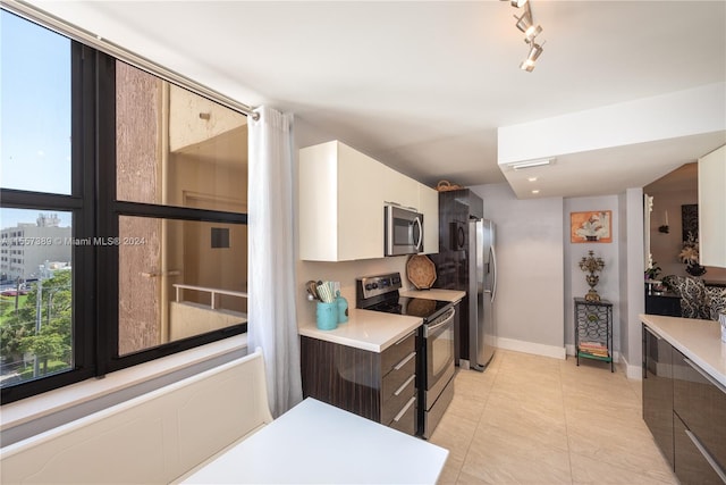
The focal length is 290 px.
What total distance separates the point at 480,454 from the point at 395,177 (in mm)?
2185

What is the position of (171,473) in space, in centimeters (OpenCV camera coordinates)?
(-75, 90, 115)

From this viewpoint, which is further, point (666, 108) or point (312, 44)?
point (666, 108)

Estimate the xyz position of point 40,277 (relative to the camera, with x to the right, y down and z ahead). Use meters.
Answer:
(-1.30, 0.14, 1.18)

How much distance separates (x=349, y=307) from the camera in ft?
8.32

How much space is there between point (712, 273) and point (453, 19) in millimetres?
6553

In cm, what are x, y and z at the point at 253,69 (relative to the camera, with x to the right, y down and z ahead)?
(-55, -87, 148)

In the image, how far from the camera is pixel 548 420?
8.04 feet

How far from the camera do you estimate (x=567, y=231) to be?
3.92 meters

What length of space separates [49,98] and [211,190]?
0.79m

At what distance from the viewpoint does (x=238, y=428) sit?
4.68 ft

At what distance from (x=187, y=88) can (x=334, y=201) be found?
37.3 inches

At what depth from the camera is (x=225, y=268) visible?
2.03 meters

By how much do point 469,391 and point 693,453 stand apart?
1.56m

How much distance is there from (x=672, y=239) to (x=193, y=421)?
22.9 ft

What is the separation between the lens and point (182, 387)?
1232 mm

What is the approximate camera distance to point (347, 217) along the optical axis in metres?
1.97

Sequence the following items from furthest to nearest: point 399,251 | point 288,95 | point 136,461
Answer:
point 399,251, point 288,95, point 136,461

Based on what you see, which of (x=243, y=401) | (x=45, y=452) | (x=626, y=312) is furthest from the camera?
(x=626, y=312)

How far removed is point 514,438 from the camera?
2229mm

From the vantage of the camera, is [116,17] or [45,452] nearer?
[45,452]

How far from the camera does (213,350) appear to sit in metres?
1.67

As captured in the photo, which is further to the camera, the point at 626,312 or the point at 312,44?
the point at 626,312
